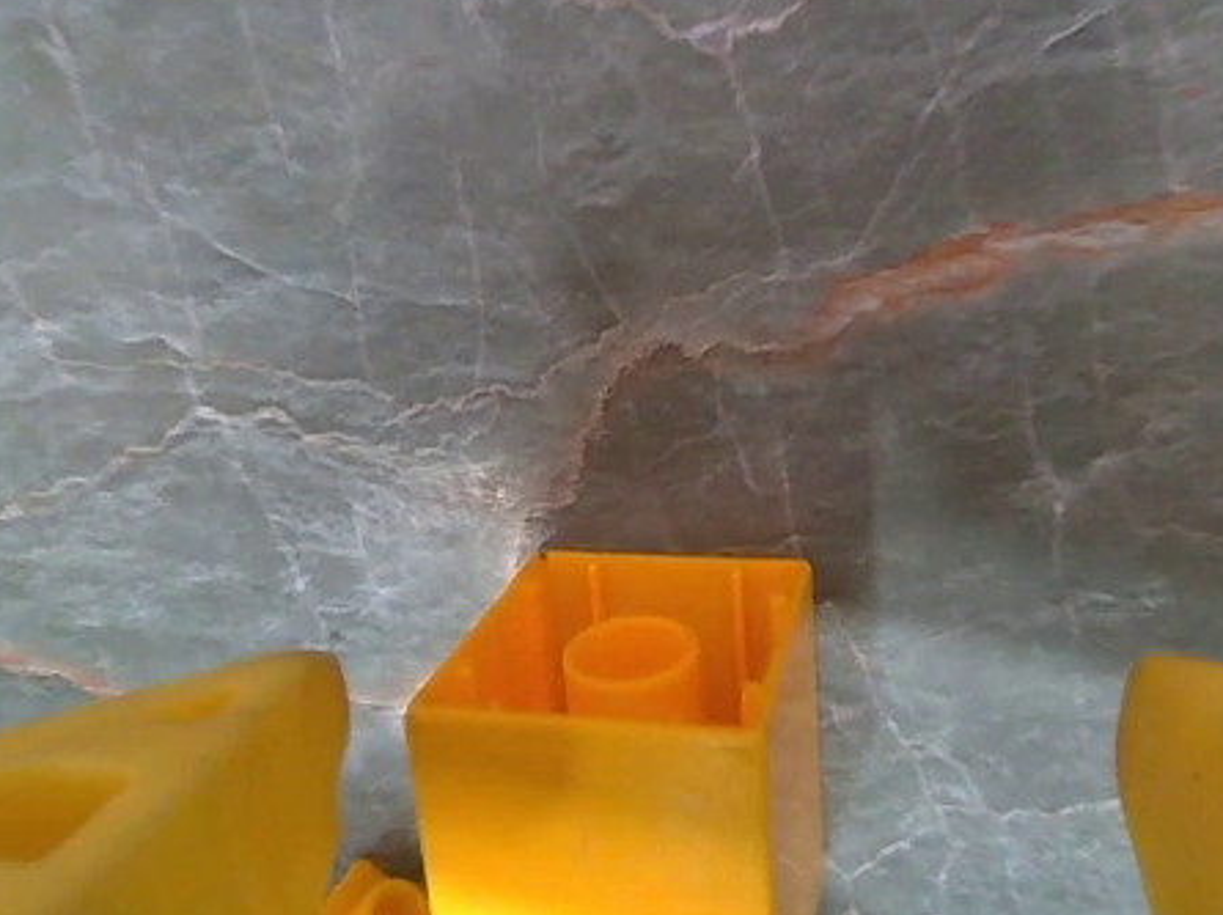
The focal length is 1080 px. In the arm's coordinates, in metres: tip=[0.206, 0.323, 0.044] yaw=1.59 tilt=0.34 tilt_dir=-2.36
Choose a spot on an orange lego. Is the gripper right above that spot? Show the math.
Orange lego: pixel (616, 743)
Spot straight below the gripper: (738, 705)
Error right in the image ~ -0.008 m
Error up in the image ~ 0.000 m
Image right, in the arm's axes = (cos(yaw), sin(yaw)) = (cos(1.59), sin(1.59)) = (-0.019, 1.000)
Image up, in the arm's axes = (-sin(yaw), cos(yaw)) = (-1.000, -0.019)
Move = error right * image right + error up * image up = -0.008 * (-0.019, 1.000) + 0.000 * (-1.000, -0.019) = (0.000, -0.008) m
Target = tip + move = (0.206, 0.323) + (0.000, -0.008) = (0.206, 0.315) m
Distance to move = sqrt(0.000**2 + (-0.008)**2) = 0.008 m
Lined up (within 0.02 m)? 0.008 < 0.02, so yes
